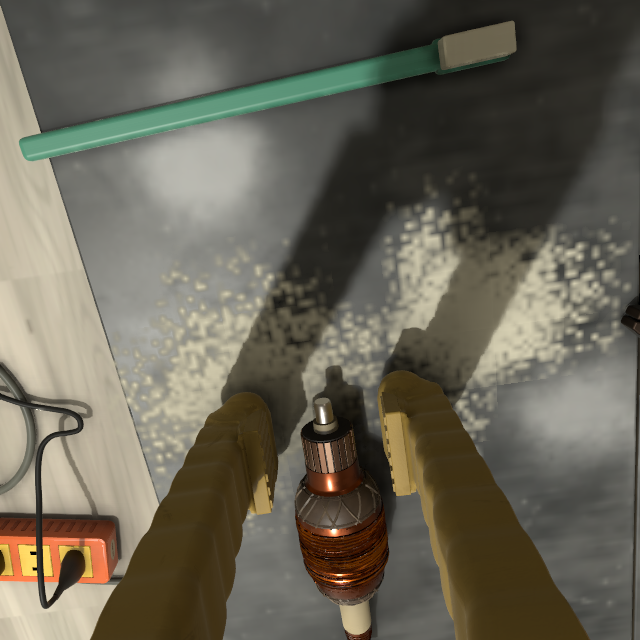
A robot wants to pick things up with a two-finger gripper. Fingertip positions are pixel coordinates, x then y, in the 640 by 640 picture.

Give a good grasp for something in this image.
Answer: [[269, 494], [403, 471]]

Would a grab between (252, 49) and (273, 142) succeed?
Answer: Yes

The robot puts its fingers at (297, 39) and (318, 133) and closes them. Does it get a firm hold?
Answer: Yes

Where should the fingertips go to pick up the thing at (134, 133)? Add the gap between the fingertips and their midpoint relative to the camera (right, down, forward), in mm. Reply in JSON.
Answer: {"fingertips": [[250, 51], [270, 142]], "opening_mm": 32, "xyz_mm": [-22, -83, 199]}

